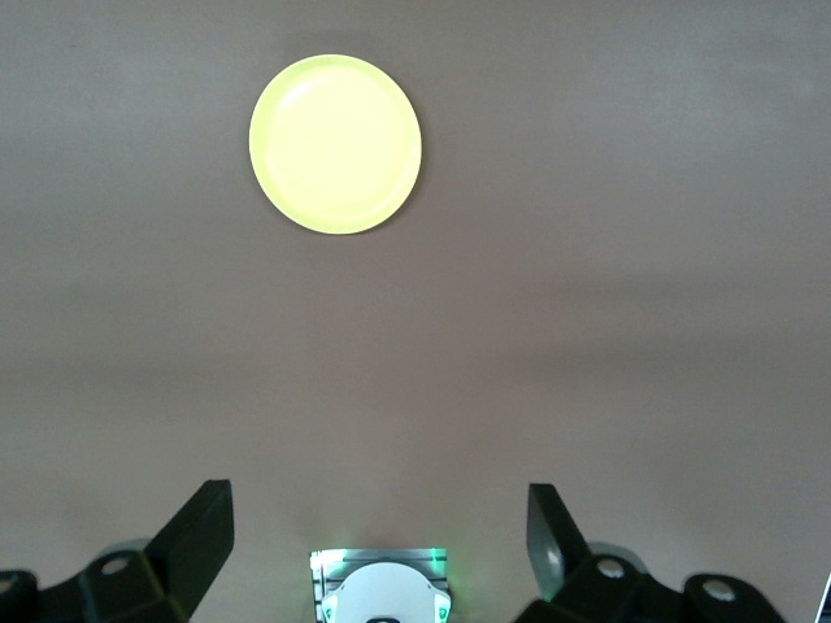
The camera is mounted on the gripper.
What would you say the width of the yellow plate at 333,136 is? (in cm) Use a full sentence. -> Edge to edge, the yellow plate at 333,136 spans 18.4 cm.
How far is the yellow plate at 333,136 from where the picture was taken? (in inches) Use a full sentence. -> The yellow plate at 333,136 lies at roughly 21.7 in from the camera.
